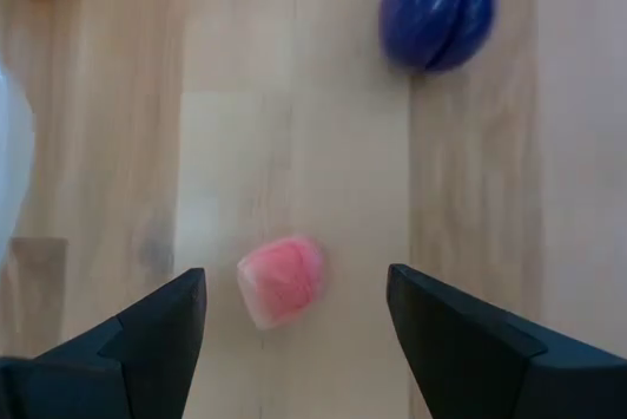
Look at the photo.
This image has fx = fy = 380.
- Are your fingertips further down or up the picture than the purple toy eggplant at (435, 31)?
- down
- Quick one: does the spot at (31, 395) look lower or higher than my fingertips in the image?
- lower
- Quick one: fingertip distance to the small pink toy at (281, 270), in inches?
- 0.8 in
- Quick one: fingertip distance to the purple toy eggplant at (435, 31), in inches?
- 3.5 in
